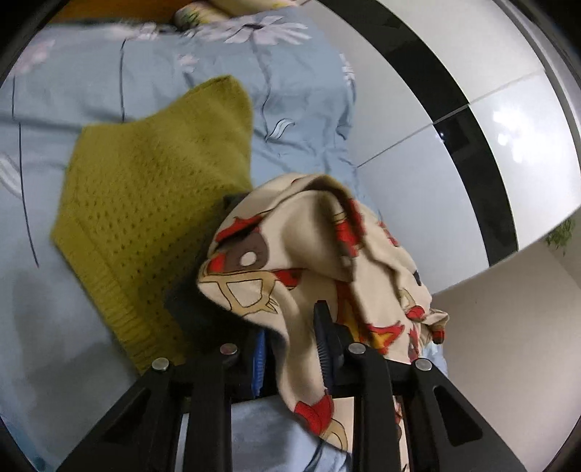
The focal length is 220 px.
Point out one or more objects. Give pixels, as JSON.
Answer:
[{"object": "quilt", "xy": [90, 80]}]

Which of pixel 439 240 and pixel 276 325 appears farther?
pixel 439 240

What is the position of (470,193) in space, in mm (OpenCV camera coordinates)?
(1062, -336, 978)

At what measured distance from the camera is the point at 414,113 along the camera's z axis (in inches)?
35.42

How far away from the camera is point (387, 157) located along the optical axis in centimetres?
107.9

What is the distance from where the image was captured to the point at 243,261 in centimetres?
10.5

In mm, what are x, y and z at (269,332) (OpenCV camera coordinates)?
(-10, 37, 97)

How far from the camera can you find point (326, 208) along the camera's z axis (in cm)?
12.2

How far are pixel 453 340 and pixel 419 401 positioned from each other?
2.74 meters

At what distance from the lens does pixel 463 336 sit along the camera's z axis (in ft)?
5.95

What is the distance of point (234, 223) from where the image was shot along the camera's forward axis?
114 mm

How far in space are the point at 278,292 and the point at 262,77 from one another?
0.43 m

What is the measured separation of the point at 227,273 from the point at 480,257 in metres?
1.66

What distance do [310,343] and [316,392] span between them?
27mm

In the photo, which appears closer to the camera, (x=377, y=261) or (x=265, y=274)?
(x=265, y=274)

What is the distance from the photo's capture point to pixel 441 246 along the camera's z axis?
3.907ft

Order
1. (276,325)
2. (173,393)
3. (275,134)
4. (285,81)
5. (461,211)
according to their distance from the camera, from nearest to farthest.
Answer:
(173,393) < (276,325) < (285,81) < (275,134) < (461,211)

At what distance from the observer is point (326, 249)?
120mm
